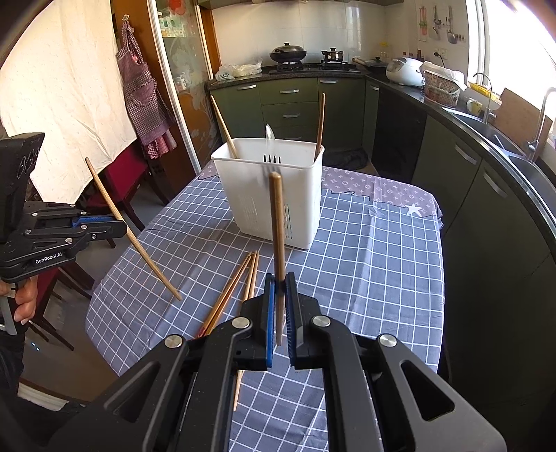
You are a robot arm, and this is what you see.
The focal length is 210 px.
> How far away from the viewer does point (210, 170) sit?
Point (210, 170) lies at roughly 554 mm from the camera.
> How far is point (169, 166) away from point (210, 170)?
The Euclidean distance from point (169, 166) to point (210, 170) measures 1055 mm.
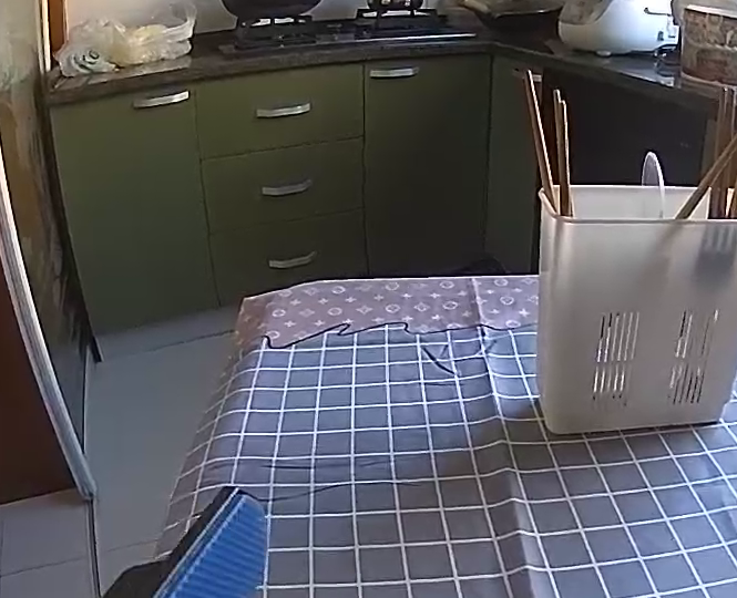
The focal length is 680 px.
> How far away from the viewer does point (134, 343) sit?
Point (134, 343) lies at roughly 1960 mm from the camera.
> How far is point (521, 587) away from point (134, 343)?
The Euclidean distance from point (521, 587) to point (134, 343) measures 1810 mm.
